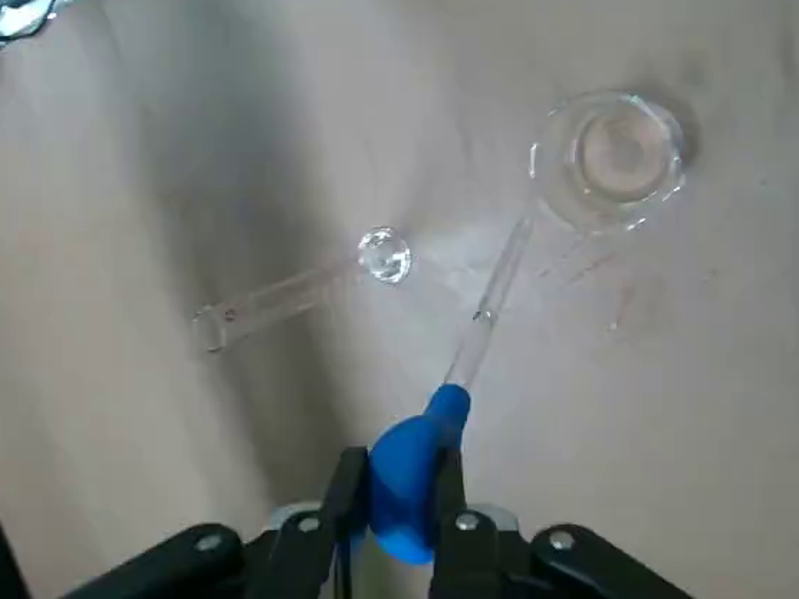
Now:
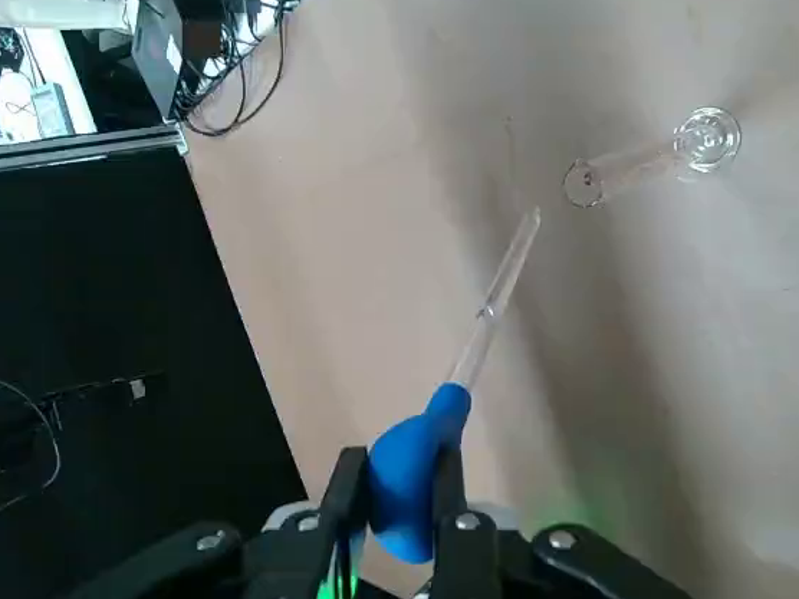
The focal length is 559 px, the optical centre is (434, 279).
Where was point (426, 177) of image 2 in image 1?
[144, 253]
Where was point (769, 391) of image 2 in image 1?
hidden
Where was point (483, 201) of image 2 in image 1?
[200, 285]
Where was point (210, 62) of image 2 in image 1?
out of view
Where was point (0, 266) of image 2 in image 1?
out of view
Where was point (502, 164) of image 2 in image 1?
[215, 251]
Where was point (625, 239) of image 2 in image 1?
[325, 335]
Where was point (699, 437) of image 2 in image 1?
hidden
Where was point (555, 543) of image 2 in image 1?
on the gripper
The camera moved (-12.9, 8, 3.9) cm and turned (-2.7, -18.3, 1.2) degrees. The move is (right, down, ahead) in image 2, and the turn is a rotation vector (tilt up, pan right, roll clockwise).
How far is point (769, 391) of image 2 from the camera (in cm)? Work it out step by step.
Match in image 1: hidden, so can't triangulate
Depth ≈ 56.3 cm
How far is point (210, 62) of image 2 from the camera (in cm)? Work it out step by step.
Match in image 1: out of view, so can't triangulate
Depth ≈ 111.4 cm
